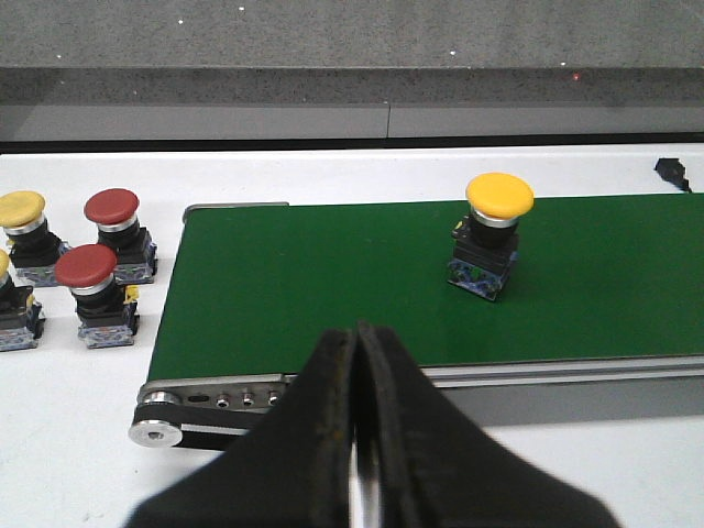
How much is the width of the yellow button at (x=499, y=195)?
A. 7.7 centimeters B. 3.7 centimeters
B.
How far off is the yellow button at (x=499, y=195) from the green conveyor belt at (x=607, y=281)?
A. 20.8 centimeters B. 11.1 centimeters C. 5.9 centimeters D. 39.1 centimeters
B.
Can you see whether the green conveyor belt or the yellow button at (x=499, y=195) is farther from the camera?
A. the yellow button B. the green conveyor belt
B.
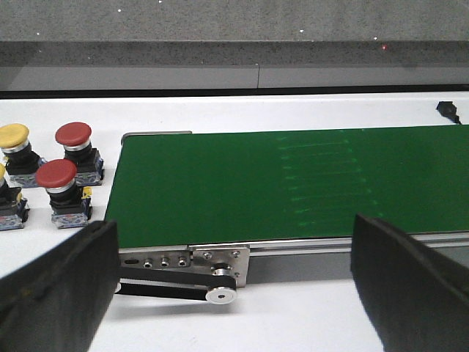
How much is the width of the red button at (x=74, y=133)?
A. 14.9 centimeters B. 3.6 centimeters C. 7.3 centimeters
B.
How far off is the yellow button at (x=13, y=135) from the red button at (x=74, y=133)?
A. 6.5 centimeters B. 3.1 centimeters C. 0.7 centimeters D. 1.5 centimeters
A.
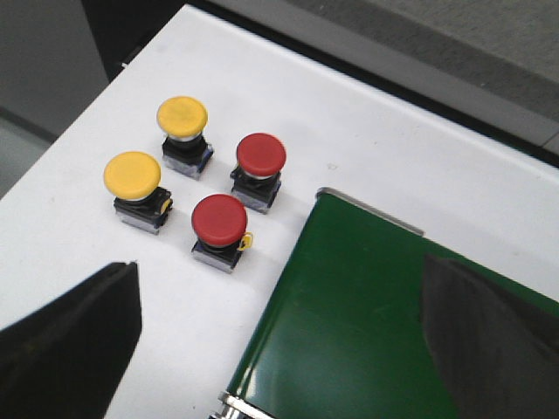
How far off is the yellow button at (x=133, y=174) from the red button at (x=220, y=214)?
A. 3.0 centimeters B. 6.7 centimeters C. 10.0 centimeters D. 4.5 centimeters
B.
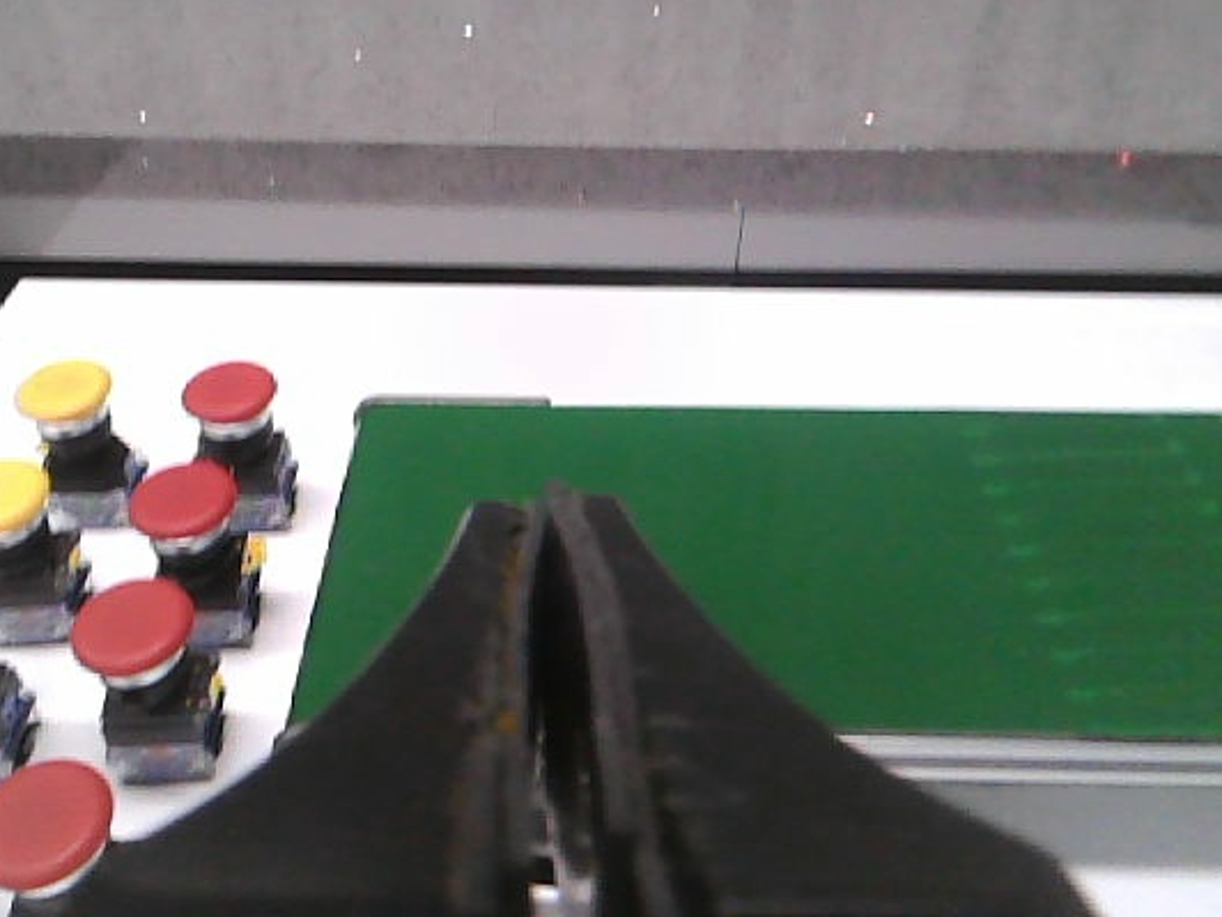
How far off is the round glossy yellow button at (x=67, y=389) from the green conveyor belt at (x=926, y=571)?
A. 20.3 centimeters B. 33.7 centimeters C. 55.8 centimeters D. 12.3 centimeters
B.
